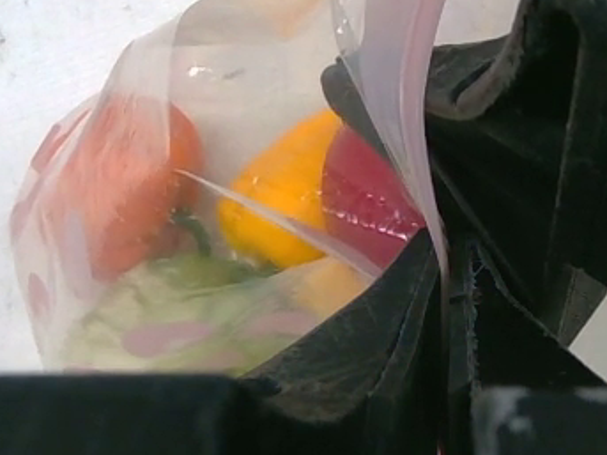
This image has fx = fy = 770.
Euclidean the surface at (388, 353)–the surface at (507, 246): 6 cm
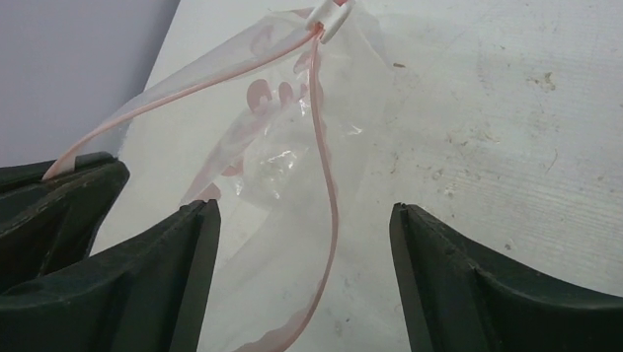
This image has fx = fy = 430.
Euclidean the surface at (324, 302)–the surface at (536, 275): 31 cm
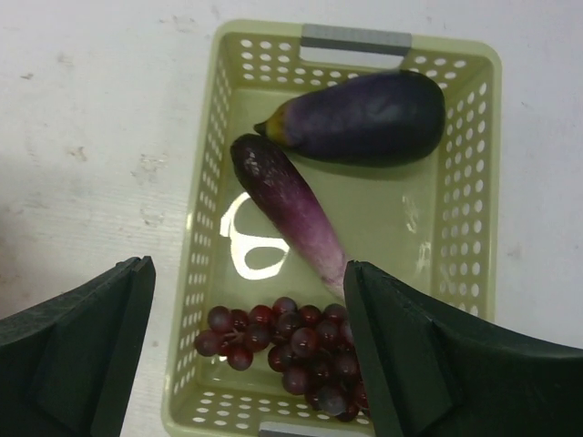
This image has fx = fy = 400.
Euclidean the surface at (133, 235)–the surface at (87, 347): 27 cm
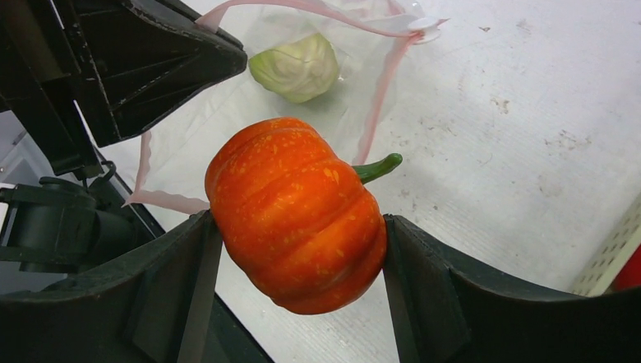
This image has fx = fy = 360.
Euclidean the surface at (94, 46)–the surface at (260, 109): 33 cm
